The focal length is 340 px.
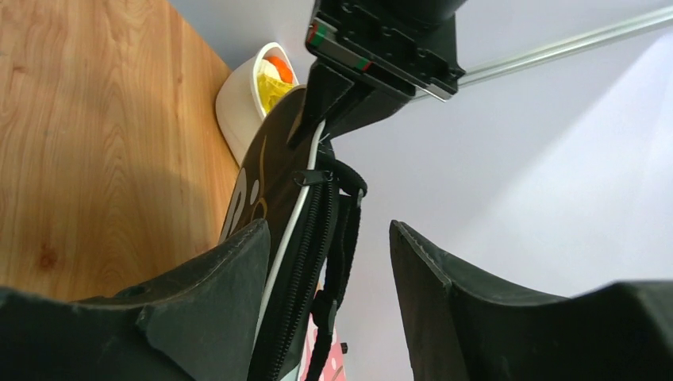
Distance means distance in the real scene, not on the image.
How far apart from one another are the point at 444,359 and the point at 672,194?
866 mm

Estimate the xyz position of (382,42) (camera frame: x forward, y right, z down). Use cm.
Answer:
(15.3, 2.2, -6.6)

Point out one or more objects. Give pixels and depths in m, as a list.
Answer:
- black strap (343, 239): 0.179 m

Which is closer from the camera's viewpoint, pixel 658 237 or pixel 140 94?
pixel 140 94

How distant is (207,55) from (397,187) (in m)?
0.489

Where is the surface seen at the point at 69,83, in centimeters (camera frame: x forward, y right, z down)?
(26.5, -20.7, -8.2)

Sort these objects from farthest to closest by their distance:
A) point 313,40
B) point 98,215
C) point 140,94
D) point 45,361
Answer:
point 140,94, point 98,215, point 313,40, point 45,361

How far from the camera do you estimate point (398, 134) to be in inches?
32.92

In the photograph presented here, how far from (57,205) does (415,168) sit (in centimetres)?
69.1

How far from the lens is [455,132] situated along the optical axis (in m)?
0.803

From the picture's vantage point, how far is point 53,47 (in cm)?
26.0

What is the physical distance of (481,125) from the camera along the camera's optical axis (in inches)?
31.20

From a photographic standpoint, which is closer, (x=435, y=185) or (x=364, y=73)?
(x=364, y=73)

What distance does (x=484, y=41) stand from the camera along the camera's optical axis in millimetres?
726

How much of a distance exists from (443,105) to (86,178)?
0.757 meters

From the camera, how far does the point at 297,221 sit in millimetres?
159

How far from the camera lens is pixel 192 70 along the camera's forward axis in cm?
45.6

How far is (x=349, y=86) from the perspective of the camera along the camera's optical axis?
6.62 inches
